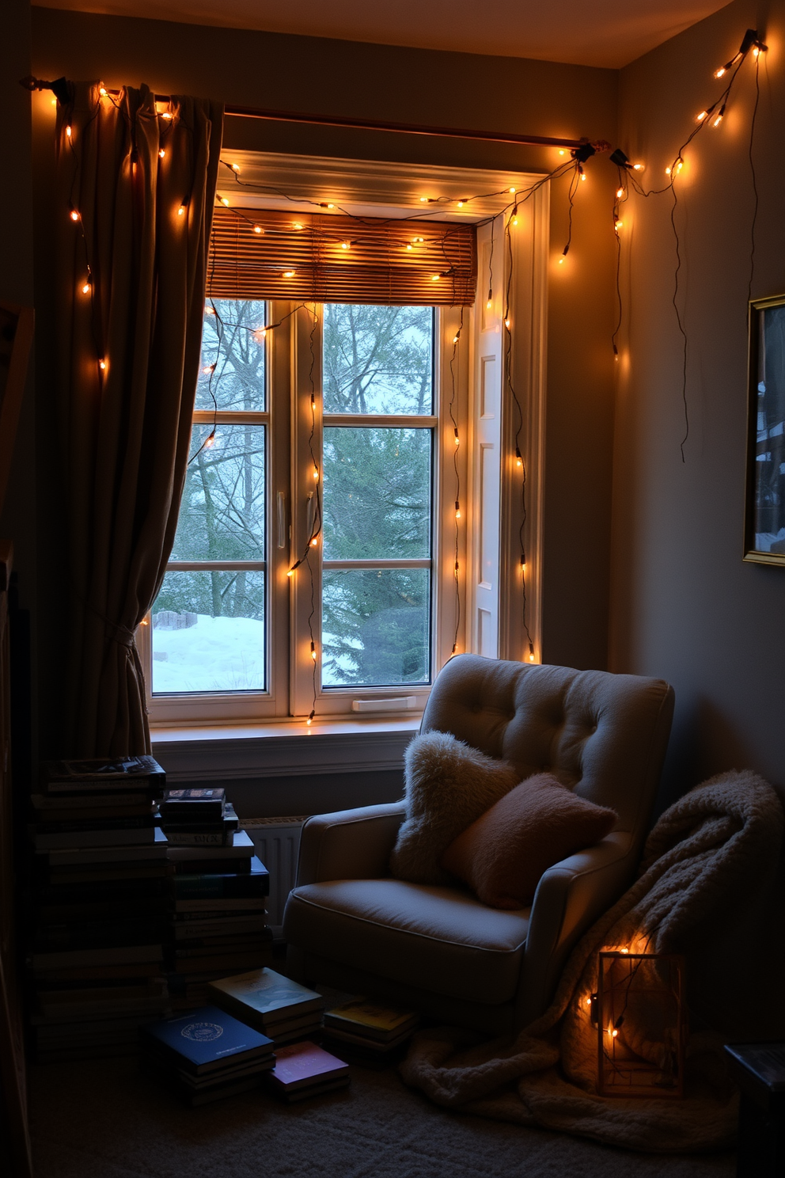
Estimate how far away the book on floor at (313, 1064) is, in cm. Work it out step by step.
Endpoints: (269, 1082), (341, 1060)
Physical size ≈ 17.8 cm
Size in pixels = √((341 - 269)² + (1082 - 1060)²) = 75 px
Focal length ≈ 1060 px
Distance from the camera = focal length · physical size / size in pixels = 1060 · 17.8 / 75 = 251.6 cm
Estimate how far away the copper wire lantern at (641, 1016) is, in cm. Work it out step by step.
Endpoints: (641, 953), (641, 1097)
Physical size ≈ 33.8 cm
Size in pixels = 1097 - 953 = 144 px
Distance from the camera = focal length · physical size / size in pixels = 1060 · 33.8 / 144 = 248.8 cm
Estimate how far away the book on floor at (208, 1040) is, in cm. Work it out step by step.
Endpoints: (144, 1032), (273, 1046)
Physical size ≈ 30.5 cm
Size in pixels = √((273 - 144)² + (1046 - 1032)²) = 130 px
Distance from the camera = focal length · physical size / size in pixels = 1060 · 30.5 / 130 = 248.7 cm
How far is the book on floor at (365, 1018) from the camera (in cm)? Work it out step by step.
Endpoints: (324, 1014), (418, 1019)
Physical size ≈ 23.6 cm
Size in pixels = √((418 - 324)² + (1019 - 1014)²) = 94 px
Distance from the camera = focal length · physical size / size in pixels = 1060 · 23.6 / 94 = 266.1 cm
